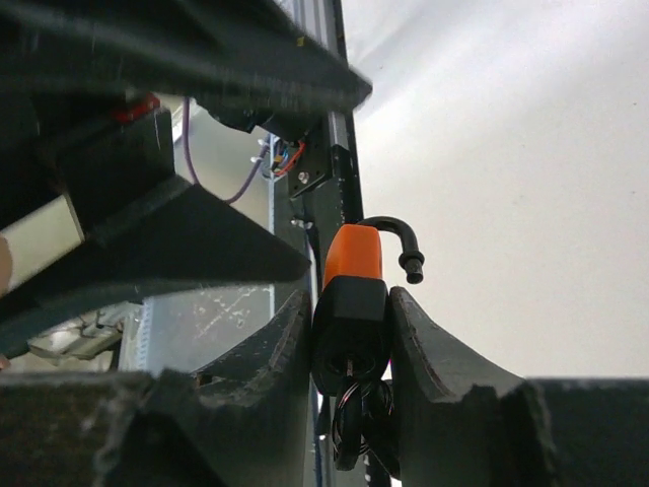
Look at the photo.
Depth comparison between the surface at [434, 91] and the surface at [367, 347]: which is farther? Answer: surface at [434, 91]
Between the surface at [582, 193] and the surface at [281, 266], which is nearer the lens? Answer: surface at [281, 266]
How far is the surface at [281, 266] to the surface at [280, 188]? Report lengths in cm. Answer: 40.2
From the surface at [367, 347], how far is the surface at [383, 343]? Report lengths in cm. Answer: 0.5
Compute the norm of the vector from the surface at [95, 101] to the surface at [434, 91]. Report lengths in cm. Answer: 34.4
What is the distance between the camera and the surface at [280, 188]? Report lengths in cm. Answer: 58.1
